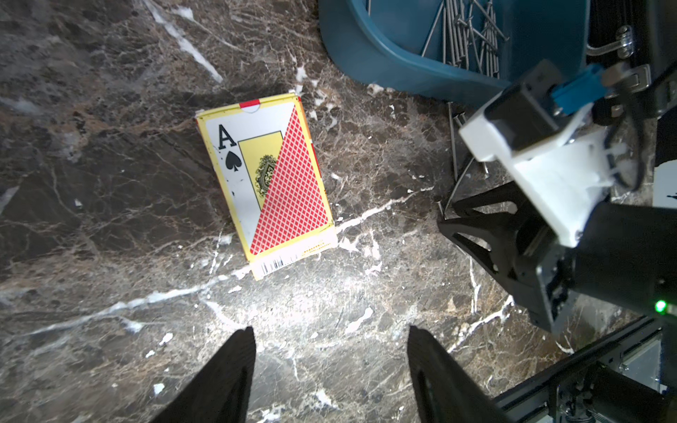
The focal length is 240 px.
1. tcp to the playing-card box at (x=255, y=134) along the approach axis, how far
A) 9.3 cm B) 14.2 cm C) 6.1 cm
A)
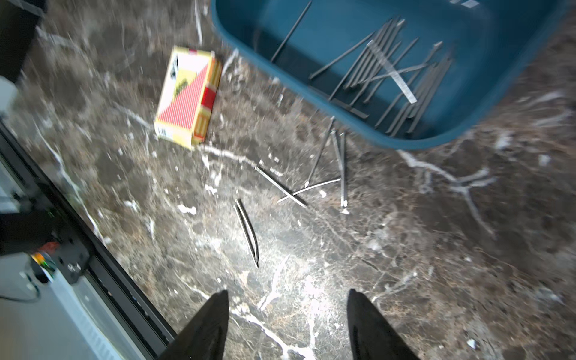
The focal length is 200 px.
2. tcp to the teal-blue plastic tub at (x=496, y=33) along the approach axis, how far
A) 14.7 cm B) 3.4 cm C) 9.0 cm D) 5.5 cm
A)
